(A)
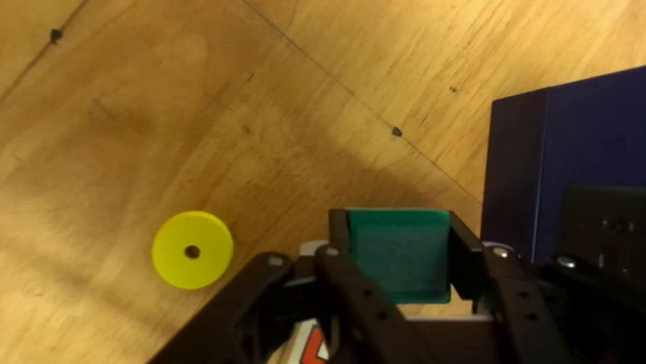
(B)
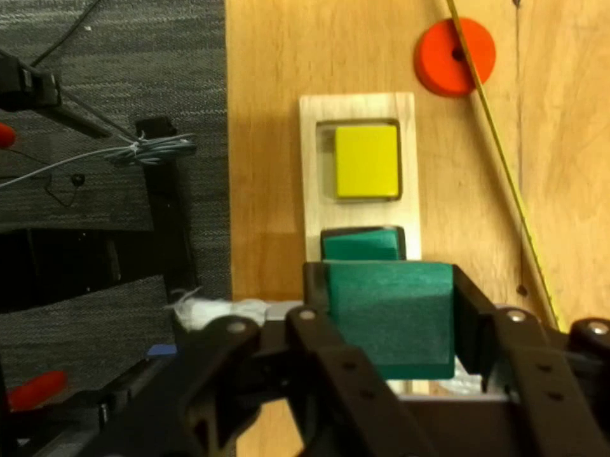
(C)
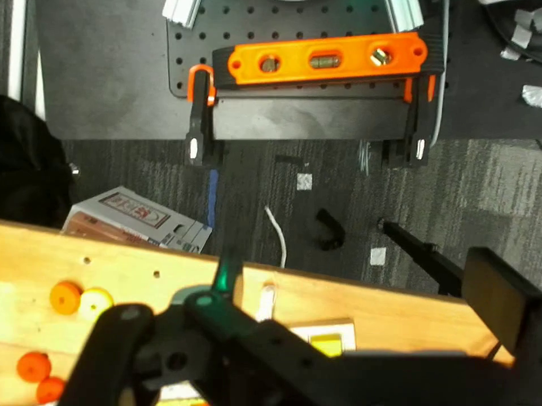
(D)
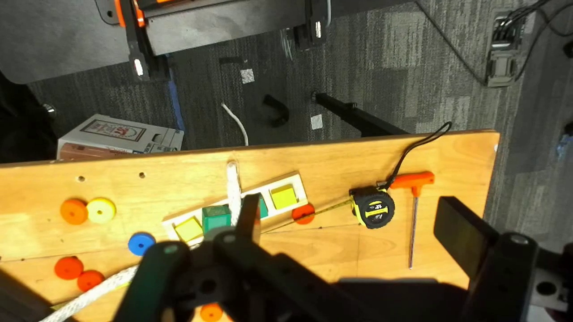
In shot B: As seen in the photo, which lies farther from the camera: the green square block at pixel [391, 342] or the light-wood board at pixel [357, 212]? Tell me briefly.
I think the light-wood board.
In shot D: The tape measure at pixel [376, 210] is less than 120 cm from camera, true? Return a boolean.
true
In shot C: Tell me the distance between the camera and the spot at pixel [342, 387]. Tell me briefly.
It's about 7.4 cm away.
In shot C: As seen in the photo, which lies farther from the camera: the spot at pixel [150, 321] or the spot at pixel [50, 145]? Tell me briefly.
The spot at pixel [50, 145] is more distant.
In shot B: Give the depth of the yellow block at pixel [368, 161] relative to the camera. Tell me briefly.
I'd estimate 21.1 cm.
